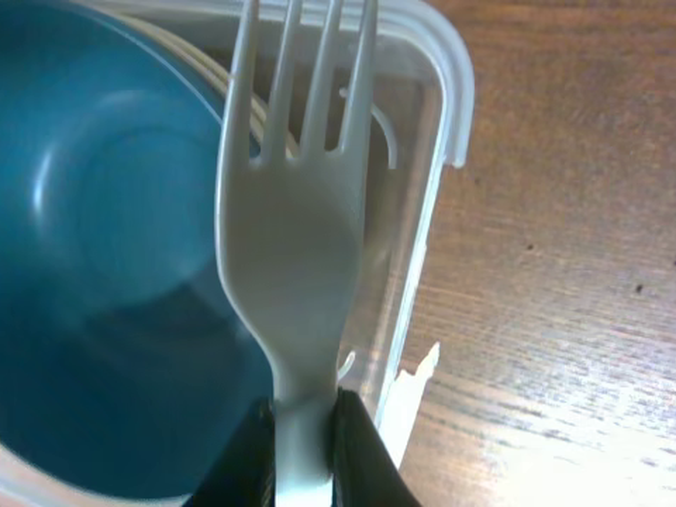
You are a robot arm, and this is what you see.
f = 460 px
- pixel column 80, row 192 camera range: 7.6 in
- pixel column 475, row 61 ↔ pixel column 576, row 52 distance: 1.3 in
- pixel column 562, row 278 distance from viewpoint: 7.7 in
- pixel column 90, row 110 depth estimate: 6.9 in
- distance from pixel column 102, row 361 to pixel column 90, row 110: 4.3 in
- depth of pixel column 96, row 80: 6.4 in
